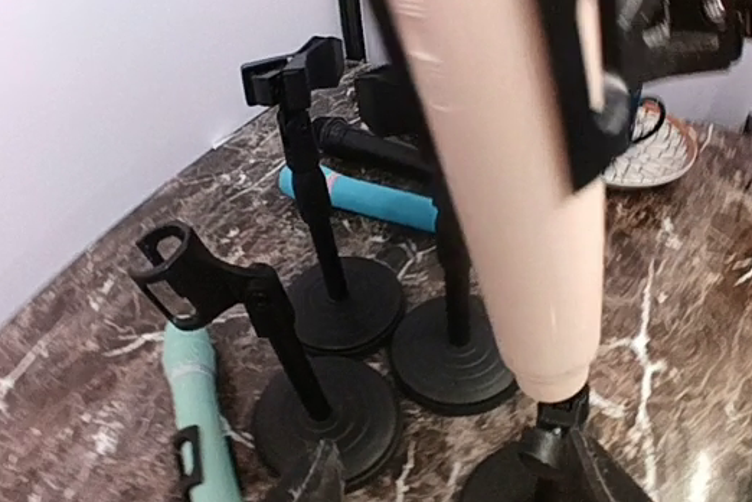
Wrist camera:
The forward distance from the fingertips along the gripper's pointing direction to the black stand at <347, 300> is 271 millimeters.
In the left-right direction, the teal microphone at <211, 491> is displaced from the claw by 141 millimeters left.
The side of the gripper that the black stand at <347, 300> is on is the left.
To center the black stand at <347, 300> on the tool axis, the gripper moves 81 millimeters left and 151 millimeters down.
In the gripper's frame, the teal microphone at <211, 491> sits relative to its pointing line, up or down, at 170 millimeters down.
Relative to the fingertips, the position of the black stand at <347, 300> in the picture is higher.
